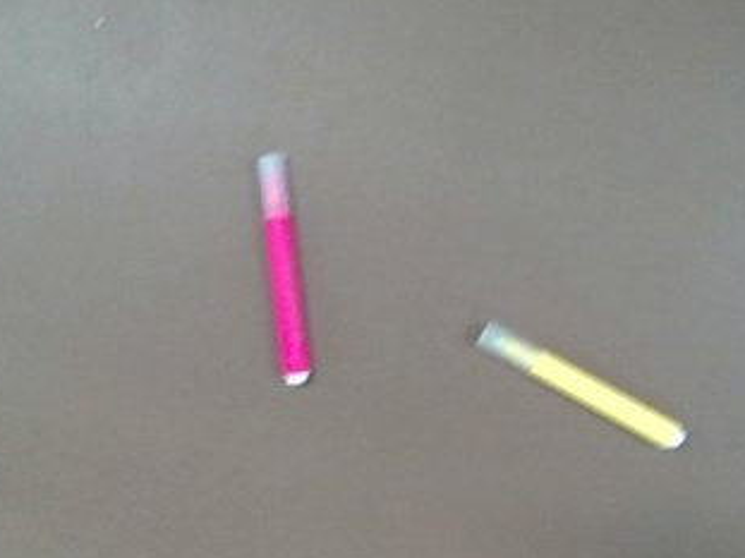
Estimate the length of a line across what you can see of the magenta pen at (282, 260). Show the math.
True size ~ 13.4 cm
Edges: (269, 155), (298, 383)
Size in the image = sqrt((298 - 269)**2 + (383 - 155)**2) = 230 px
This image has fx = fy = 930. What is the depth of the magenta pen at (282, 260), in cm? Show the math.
Depth = focal length * true size / size in the image = 930 * 13.4 / 230 = 54.2 cm
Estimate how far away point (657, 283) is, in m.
0.53
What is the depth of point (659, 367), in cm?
54.2
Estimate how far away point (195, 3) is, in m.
0.53
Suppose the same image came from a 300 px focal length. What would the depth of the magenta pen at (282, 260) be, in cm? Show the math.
Depth = focal length * true size / size in the image = 300 * 13.4 / 230 = 17.5 cm
